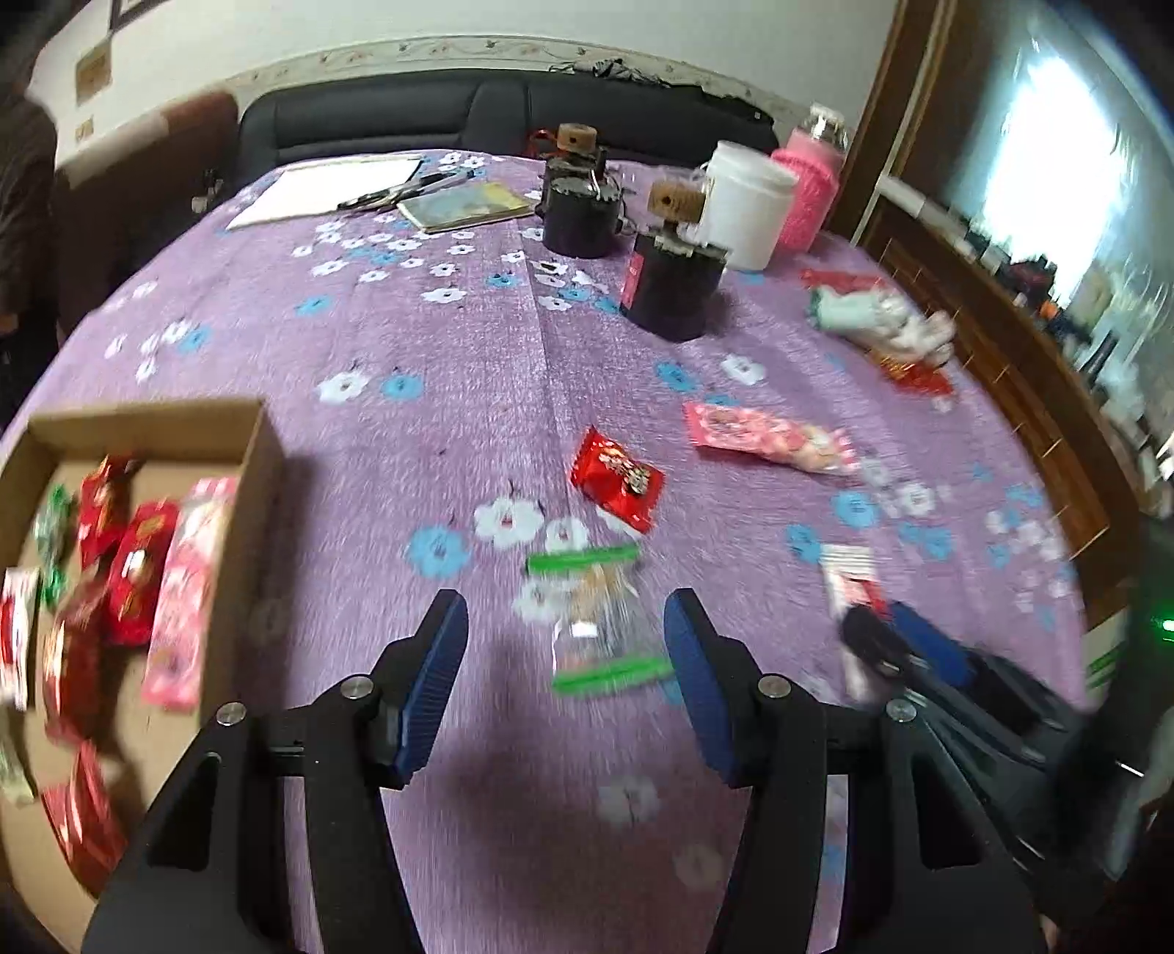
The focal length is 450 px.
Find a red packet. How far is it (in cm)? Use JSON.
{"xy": [616, 477], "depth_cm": 17.9}
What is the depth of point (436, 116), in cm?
92.7
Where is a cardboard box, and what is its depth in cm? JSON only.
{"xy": [252, 455], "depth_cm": 13.3}
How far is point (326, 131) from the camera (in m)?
0.89
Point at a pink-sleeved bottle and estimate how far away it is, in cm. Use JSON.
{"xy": [808, 191], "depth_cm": 34.6}
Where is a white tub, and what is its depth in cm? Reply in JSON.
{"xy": [741, 202], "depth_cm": 30.1}
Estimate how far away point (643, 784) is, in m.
0.12
